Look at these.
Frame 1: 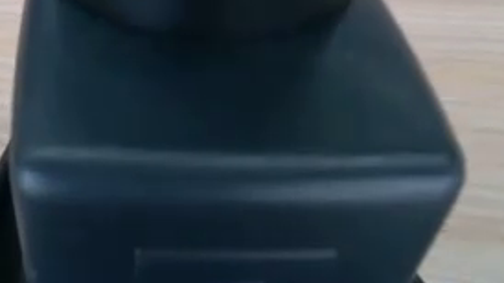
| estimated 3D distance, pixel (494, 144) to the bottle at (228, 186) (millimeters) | 202 |
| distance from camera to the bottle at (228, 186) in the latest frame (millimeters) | 52 |
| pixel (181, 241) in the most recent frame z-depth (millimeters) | 55 |
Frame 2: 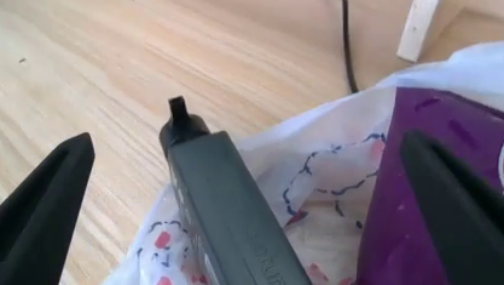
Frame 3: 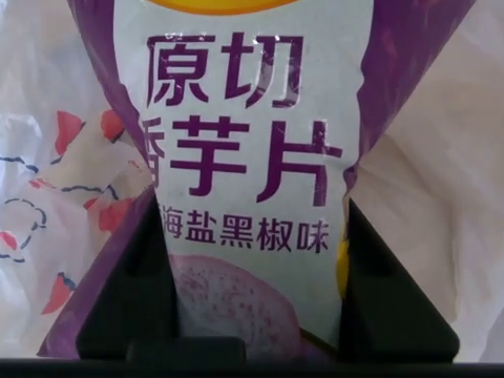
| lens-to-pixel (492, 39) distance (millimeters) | 165 |
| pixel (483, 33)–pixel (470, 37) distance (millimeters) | 5 |
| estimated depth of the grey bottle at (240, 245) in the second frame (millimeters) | 156 |
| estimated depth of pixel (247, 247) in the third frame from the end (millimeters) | 57 |
